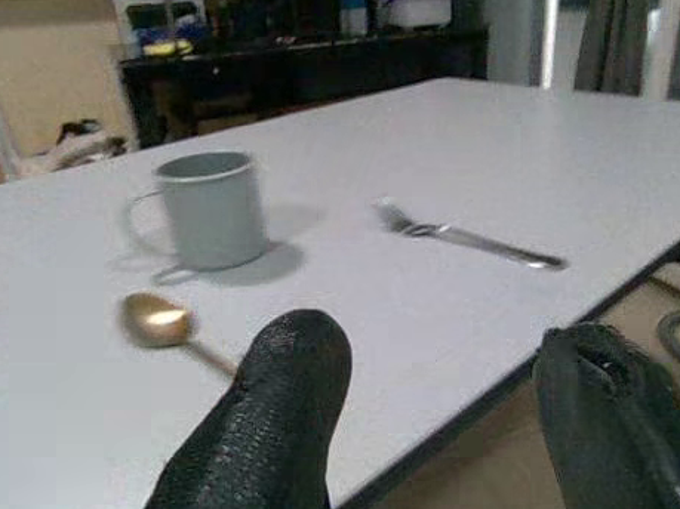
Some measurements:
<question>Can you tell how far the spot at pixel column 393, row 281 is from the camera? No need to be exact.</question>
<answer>Around 18 inches.</answer>
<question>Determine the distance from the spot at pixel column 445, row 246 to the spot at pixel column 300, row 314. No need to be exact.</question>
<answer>approx 16 inches</answer>
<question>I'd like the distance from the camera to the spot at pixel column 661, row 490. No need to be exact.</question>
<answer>I'd estimate 2 inches.</answer>
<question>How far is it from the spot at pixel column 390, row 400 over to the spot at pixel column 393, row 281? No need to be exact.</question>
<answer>Estimated: 5 inches.</answer>
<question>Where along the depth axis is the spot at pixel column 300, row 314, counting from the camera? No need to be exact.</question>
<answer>About 4 inches from the camera.</answer>
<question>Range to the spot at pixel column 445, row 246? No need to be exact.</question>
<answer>Somewhere near 20 inches.</answer>
